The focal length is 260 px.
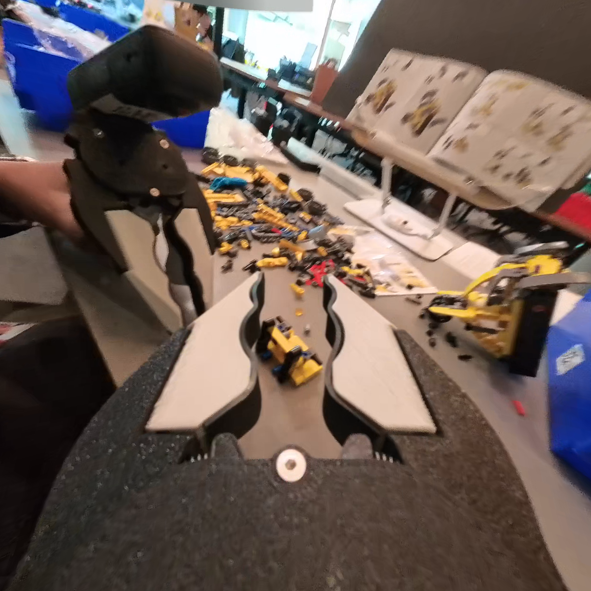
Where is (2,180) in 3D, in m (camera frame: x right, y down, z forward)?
(-0.213, -0.083, 0.193)

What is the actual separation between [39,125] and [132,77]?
461 mm

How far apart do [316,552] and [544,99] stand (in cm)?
53.3

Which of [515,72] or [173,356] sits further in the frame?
[515,72]

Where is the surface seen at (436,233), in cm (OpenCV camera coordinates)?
(29.4, -12.7, 54.0)

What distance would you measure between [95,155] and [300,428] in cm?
22.8

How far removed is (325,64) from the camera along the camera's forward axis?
205.5 centimetres

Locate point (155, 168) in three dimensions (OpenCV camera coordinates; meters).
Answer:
(-0.104, -0.094, 0.197)

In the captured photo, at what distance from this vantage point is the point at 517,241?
3691 millimetres

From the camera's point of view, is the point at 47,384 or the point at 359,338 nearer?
the point at 359,338

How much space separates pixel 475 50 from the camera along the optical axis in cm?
39.3

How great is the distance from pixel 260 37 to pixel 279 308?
6.624 meters

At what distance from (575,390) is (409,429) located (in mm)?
324

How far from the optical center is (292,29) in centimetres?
477.6

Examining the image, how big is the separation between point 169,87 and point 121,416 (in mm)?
150

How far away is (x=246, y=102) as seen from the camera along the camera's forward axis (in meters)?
3.277

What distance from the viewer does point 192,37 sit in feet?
2.528

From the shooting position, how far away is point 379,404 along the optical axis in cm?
6.7

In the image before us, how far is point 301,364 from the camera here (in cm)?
20.8

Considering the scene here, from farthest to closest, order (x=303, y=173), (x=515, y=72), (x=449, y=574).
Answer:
(x=303, y=173) → (x=515, y=72) → (x=449, y=574)

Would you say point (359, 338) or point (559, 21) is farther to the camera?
point (559, 21)

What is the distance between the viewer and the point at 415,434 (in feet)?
0.200

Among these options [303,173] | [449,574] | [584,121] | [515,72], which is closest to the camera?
[449,574]
